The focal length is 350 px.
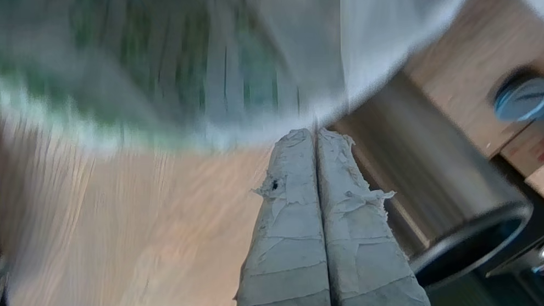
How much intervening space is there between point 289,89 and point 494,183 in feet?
1.206

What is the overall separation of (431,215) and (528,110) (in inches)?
22.36

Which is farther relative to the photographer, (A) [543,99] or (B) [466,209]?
(A) [543,99]

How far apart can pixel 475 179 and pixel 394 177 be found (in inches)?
3.74

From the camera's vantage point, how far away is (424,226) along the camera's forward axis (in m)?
0.421

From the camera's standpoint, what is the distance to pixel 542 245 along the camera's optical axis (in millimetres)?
906

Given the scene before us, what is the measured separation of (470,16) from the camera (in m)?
0.573

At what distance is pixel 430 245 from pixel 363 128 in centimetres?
19.3

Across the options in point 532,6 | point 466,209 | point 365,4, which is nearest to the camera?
point 365,4

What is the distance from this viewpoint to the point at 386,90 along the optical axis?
1.790 ft

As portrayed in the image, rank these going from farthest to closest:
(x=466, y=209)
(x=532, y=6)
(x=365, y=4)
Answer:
(x=532, y=6) > (x=466, y=209) > (x=365, y=4)

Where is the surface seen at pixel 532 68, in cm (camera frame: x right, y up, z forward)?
(56.6, 18.3, 75.6)

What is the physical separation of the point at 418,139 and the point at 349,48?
0.374 meters

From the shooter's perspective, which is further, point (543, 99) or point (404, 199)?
point (543, 99)

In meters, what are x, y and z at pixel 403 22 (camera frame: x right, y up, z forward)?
(0.051, 0.051, 0.137)

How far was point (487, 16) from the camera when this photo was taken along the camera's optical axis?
588mm

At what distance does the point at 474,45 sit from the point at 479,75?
0.307ft

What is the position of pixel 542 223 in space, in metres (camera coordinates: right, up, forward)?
(0.690, -0.180, 0.879)

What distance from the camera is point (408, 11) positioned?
0.446 ft

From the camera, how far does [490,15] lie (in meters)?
0.586

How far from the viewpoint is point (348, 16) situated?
0.471ft

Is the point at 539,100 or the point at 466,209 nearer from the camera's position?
the point at 466,209

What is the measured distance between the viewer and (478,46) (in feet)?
2.071
